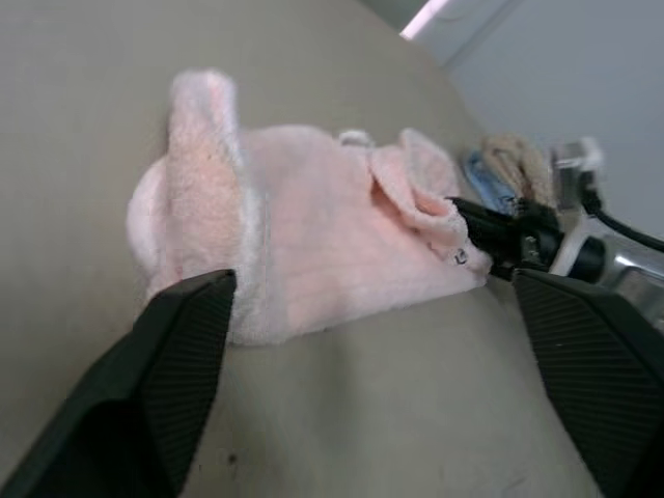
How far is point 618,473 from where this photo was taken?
0.067 m

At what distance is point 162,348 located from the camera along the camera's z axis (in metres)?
0.064

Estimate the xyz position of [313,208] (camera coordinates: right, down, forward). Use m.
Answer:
(-0.011, -0.025, 0.238)

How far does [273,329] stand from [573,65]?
90.9 centimetres

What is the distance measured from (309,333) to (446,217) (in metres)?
0.129

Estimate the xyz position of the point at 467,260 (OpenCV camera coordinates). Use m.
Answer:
(0.103, 0.008, 0.316)

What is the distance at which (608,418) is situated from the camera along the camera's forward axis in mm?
69

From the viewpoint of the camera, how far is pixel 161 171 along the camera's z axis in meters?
0.169

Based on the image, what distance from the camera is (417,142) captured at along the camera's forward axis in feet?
1.061

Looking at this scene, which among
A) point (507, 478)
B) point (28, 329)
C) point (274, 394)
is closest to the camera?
point (28, 329)

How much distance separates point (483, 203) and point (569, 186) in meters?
0.200

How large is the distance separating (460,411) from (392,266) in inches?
3.89

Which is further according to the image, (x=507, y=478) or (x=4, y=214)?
(x=507, y=478)

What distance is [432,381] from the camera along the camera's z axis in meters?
0.249

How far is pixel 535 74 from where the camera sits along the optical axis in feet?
2.762

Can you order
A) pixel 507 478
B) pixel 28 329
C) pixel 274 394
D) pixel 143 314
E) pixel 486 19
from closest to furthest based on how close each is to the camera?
pixel 143 314 < pixel 28 329 < pixel 274 394 < pixel 507 478 < pixel 486 19

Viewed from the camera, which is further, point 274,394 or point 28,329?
point 274,394

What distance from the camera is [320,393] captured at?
0.619ft

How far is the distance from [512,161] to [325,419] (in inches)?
14.86

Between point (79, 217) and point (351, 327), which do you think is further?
point (351, 327)

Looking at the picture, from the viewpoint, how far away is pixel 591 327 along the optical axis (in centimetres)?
7.3

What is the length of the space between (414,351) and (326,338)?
7.1 cm

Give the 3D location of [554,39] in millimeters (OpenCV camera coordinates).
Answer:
(453, -432, 829)
